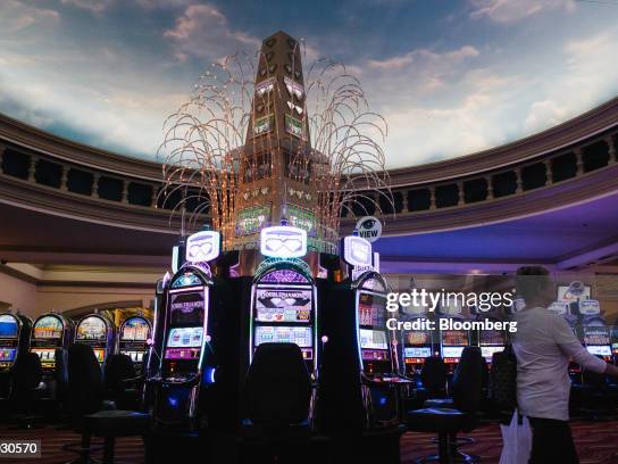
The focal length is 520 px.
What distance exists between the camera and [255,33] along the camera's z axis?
29.7 feet

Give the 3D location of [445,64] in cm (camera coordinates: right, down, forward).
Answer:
(246, -301, 932)

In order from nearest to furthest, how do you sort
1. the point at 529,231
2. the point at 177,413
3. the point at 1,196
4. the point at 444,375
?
the point at 177,413 < the point at 444,375 < the point at 1,196 < the point at 529,231

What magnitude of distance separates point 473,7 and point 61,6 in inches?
253

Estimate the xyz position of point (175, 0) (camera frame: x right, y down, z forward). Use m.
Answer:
(-2.11, -3.65, 8.20)

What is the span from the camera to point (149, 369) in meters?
4.34

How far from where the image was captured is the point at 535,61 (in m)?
8.96

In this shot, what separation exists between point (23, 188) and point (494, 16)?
26.2 ft

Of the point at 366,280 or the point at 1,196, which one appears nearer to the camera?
the point at 366,280

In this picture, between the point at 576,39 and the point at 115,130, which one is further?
the point at 115,130

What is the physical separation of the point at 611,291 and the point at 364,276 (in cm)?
427

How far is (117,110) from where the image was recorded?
10126mm

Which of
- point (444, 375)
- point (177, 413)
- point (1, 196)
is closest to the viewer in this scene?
point (177, 413)

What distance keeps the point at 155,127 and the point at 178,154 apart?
72 centimetres

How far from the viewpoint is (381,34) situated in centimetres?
891

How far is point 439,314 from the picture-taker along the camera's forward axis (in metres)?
8.19

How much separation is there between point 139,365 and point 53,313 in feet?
4.90

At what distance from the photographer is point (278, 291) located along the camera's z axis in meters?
4.01

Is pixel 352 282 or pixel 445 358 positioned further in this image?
pixel 445 358

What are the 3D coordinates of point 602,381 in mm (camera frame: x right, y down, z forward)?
(4135, 2104, 7291)

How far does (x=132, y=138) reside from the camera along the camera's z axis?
10.9 metres

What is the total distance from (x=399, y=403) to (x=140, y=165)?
7461 millimetres

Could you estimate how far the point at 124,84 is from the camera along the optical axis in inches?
380
